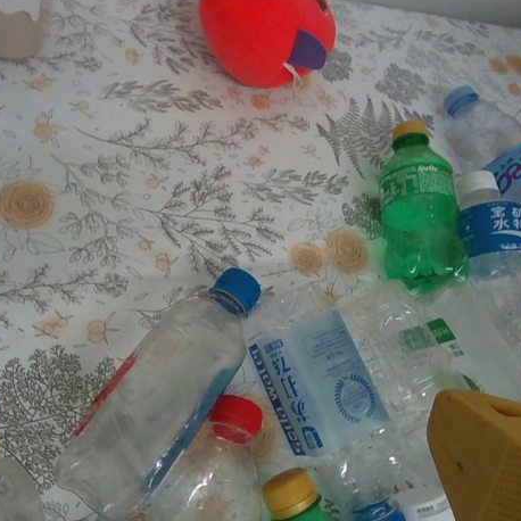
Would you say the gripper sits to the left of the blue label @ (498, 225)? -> yes
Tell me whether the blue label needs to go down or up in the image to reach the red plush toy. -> up
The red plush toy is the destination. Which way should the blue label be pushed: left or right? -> left
